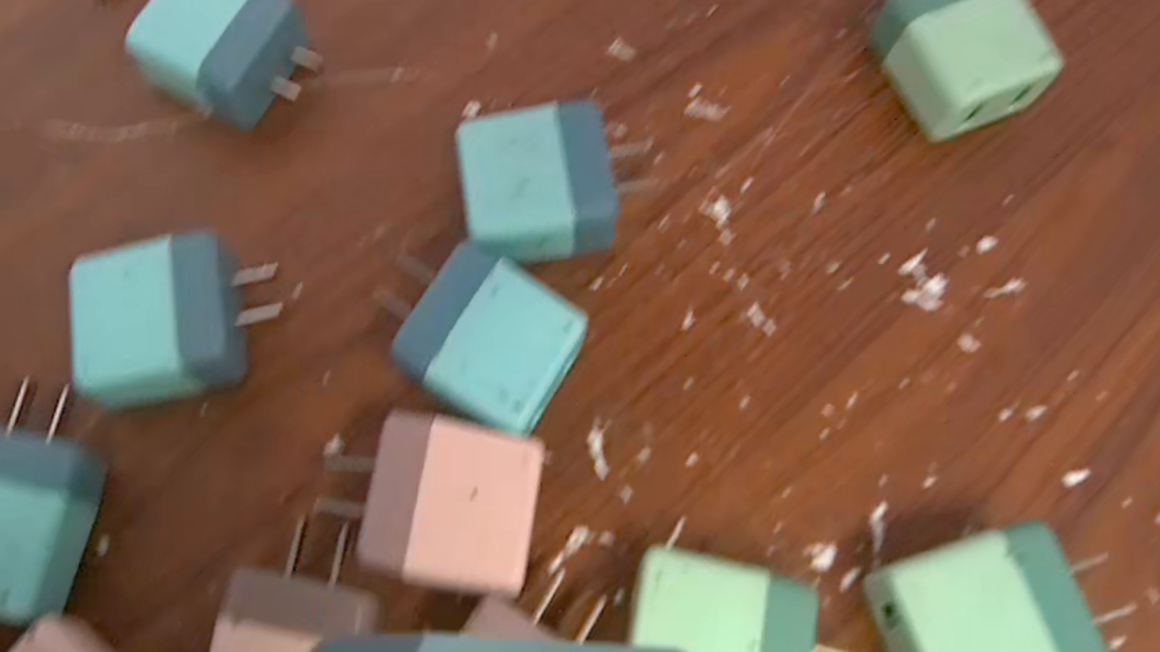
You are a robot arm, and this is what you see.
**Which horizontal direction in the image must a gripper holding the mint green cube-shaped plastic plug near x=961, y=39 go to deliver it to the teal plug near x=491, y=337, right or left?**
Left.

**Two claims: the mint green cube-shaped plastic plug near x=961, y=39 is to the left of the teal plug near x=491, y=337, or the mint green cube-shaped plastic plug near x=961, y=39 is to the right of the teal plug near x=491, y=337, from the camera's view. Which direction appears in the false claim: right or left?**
Left.

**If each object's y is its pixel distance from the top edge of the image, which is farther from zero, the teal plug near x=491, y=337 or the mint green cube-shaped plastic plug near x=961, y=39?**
The teal plug.

